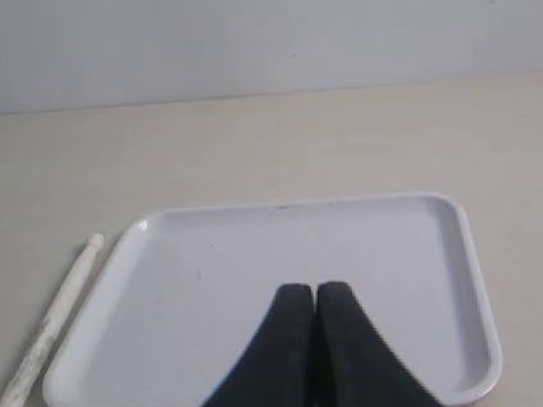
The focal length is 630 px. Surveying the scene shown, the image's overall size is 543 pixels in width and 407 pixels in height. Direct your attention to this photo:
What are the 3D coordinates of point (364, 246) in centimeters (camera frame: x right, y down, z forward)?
(6.7, 3.1, 45.3)

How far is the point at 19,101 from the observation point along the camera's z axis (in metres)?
0.785

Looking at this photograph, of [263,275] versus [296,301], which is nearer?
[296,301]

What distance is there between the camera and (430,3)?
2.054ft

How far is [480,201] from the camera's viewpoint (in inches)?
18.85

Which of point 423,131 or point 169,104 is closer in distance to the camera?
point 423,131

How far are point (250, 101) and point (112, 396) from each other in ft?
1.334

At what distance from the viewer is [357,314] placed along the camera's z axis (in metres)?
0.103

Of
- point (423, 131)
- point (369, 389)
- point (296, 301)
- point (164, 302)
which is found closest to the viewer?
point (369, 389)

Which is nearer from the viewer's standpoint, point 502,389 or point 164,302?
point 502,389

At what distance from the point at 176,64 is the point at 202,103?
0.053 m

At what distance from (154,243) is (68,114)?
33.6cm

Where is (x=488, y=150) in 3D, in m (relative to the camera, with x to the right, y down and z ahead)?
(0.189, -0.046, 0.540)

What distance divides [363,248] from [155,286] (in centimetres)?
14.8

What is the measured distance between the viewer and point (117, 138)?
0.682 m

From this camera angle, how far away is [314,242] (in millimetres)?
465

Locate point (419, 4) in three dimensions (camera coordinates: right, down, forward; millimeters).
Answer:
(152, -204, 629)

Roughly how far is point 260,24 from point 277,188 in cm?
22.3

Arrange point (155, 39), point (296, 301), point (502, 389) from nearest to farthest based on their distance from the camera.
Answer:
point (296, 301) < point (502, 389) < point (155, 39)

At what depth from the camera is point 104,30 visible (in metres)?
0.705

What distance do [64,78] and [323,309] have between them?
2.349 feet

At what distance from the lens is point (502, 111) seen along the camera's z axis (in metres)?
0.594

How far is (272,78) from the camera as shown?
71.0cm
